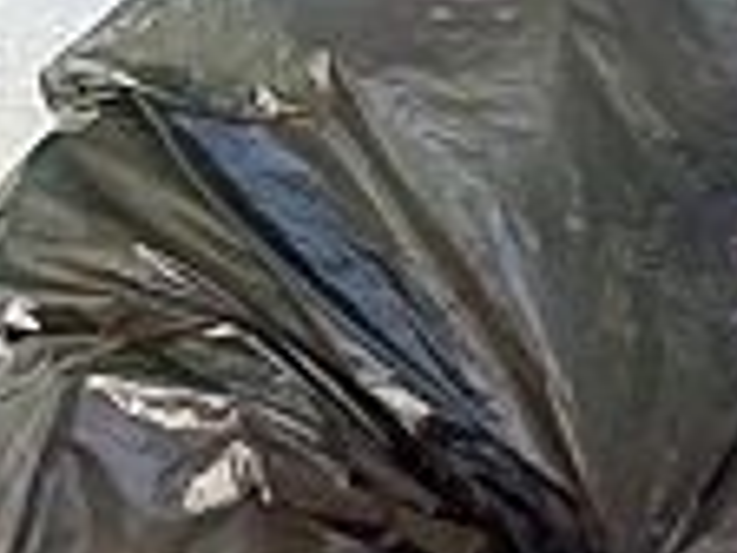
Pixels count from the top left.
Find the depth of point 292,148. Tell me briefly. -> Looks like 14.2 cm.
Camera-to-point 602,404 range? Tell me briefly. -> Looks like 11.1 cm.
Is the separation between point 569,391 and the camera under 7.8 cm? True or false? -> False.
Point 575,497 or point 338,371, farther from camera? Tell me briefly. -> Farther: point 338,371
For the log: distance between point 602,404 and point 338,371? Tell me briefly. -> Around 5.7 cm.
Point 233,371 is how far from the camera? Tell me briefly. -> About 13.9 cm.
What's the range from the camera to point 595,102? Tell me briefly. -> About 13.2 cm from the camera.
